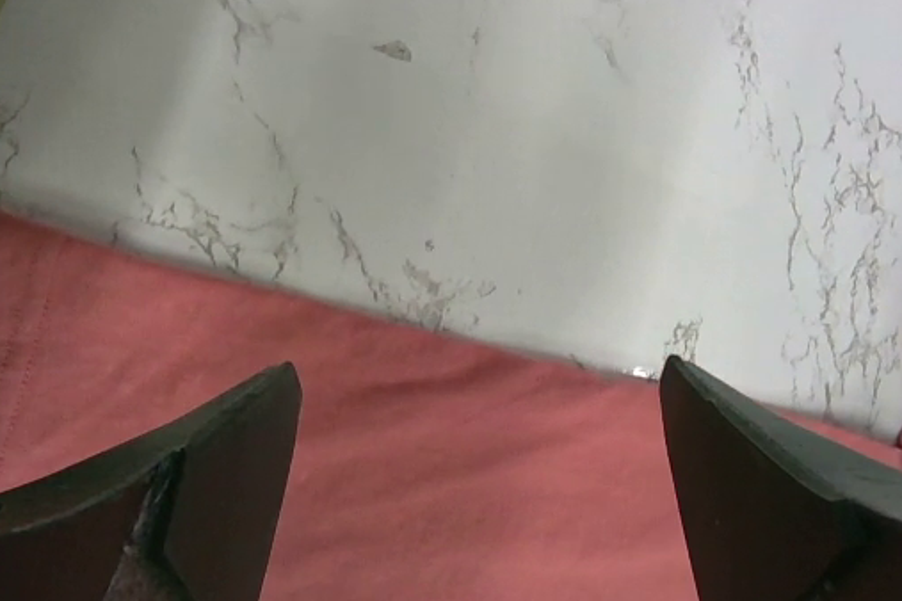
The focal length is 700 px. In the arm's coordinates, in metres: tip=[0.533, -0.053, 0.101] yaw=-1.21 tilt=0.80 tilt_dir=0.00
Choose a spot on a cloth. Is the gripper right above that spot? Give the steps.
Cloth: at (481, 555)
Going straight down, the gripper lands at: (389, 312)
Error right in the picture ≈ 0.033 m
Error up in the picture ≈ -0.094 m
Picture right, in the arm's axes = (cos(yaw), sin(yaw)) = (cos(-1.21), sin(-1.21)) = (0.353, -0.936)
Picture up, in the arm's axes = (-sin(yaw), cos(yaw)) = (0.936, 0.353)
Move = error right × picture right + error up × picture up = 0.033 × (0.353, -0.936) + (-0.094) × (0.936, 0.353) = (-0.076, -0.064) m
Target = tip + move = (0.533, -0.053) + (-0.076, -0.064) = (0.457, -0.117) m
Length of the move = √((-0.076)² + (-0.064)²) = 0.099 m
Lined up (within 0.02 m)? 0.099 ≥ 0.02, so no
